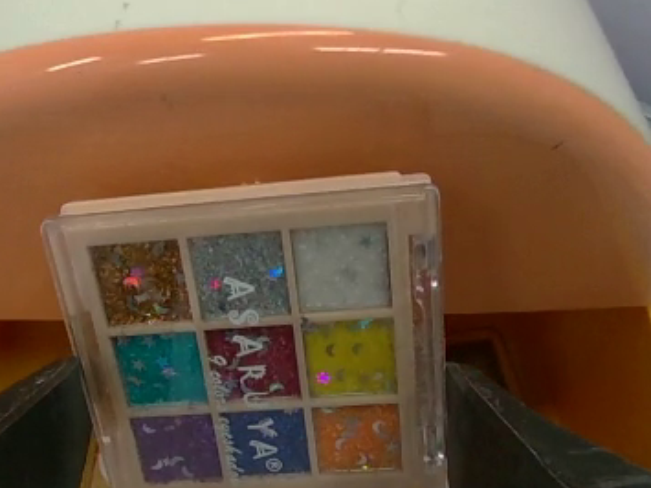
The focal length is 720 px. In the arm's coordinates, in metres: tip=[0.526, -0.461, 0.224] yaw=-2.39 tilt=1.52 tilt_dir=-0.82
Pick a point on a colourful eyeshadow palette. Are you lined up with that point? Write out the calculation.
Colourful eyeshadow palette: pixel (255, 323)
Where the gripper would land if lowered straight down: (266, 379)
Offset right in the picture ≈ -0.001 m
Offset up in the picture ≈ -0.001 m
Picture right, in the arm's axes = (cos(yaw), sin(yaw)) = (cos(-2.39), sin(-2.39)) = (-0.731, -0.683)
Picture up, in the arm's axes = (-sin(yaw), cos(yaw)) = (0.683, -0.731)
Move = offset right × picture right + offset up × picture up = -0.001 × (-0.731, -0.683) + (-0.001) × (0.683, -0.731) = (0.000, 0.001) m
New position = tip + move = (0.526, -0.461) + (0.000, 0.001) = (0.526, -0.460) m
Length of the move = √(0.000² + 0.001²) = 0.001 m
Lined up (within 0.02 m)? 0.001 < 0.02, so yes
